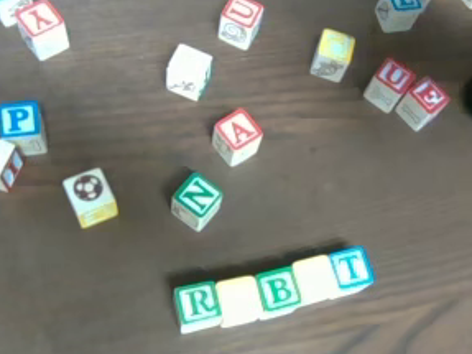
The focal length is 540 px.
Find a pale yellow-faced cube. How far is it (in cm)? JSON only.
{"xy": [236, 290], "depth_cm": 39.6}
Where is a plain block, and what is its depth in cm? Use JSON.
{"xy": [89, 193], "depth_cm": 40.0}
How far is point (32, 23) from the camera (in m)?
0.436
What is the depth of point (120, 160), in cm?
44.5
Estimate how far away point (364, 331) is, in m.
0.435
